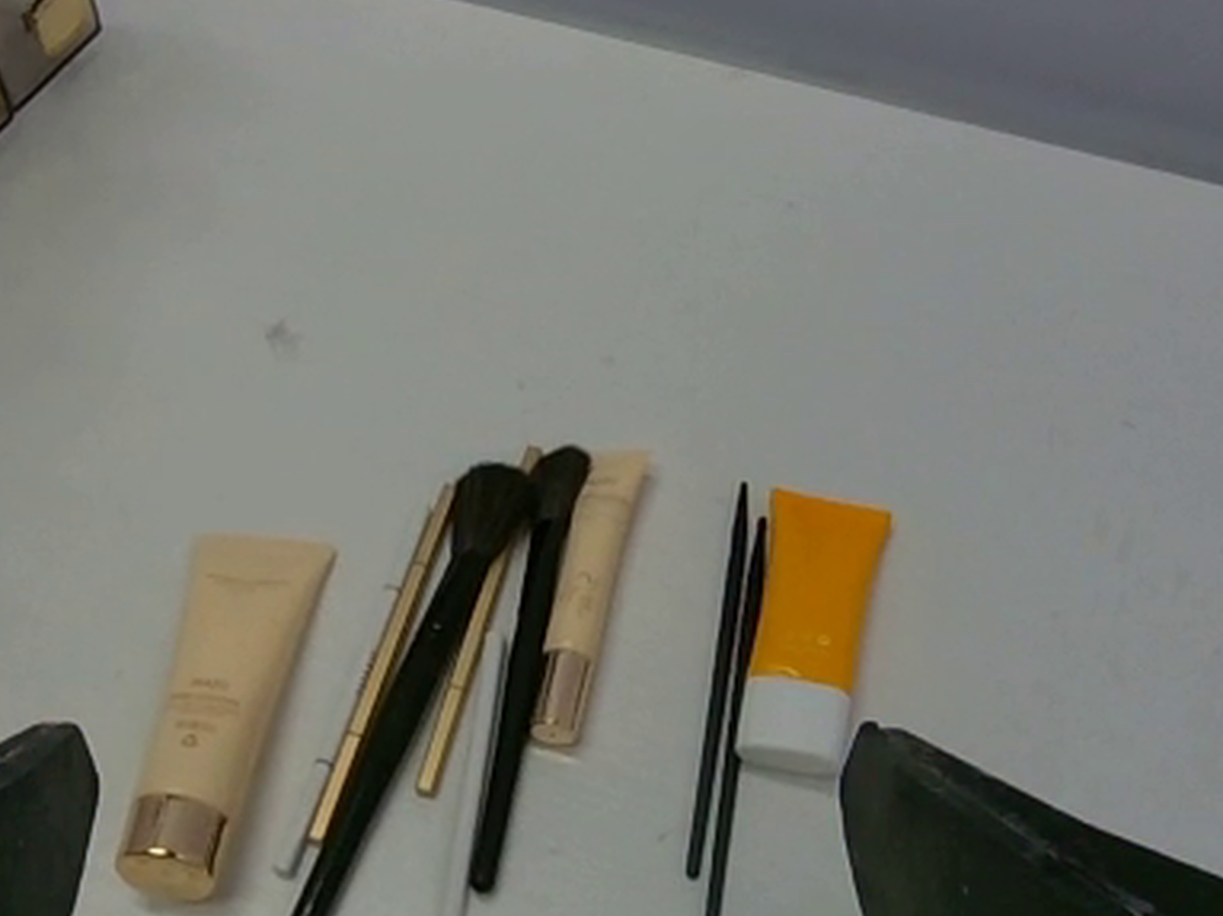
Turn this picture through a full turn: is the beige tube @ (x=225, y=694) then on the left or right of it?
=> left
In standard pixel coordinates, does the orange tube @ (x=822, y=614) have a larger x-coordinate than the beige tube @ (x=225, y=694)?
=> yes
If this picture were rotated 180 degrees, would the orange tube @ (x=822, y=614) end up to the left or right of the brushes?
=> left
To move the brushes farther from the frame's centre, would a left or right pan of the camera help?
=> right
